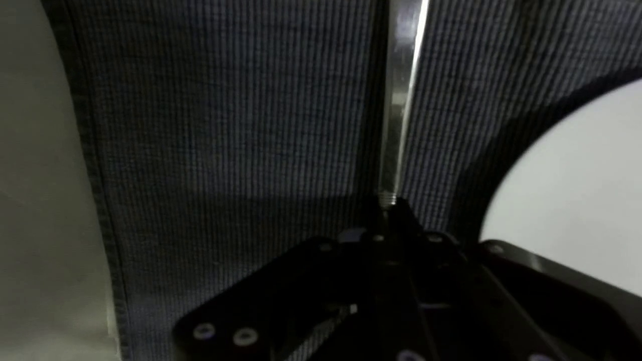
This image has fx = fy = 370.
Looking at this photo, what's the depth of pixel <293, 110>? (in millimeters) Approximately 163 millimeters
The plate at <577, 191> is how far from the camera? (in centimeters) Approximately 14.8 centimeters
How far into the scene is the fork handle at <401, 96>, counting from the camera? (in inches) Approximately 5.8 inches
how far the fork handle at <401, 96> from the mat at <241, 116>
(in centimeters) Approximately 7.2 centimeters
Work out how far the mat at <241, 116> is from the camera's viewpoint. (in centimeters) Approximately 16.8 centimeters
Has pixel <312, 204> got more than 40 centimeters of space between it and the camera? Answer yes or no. No
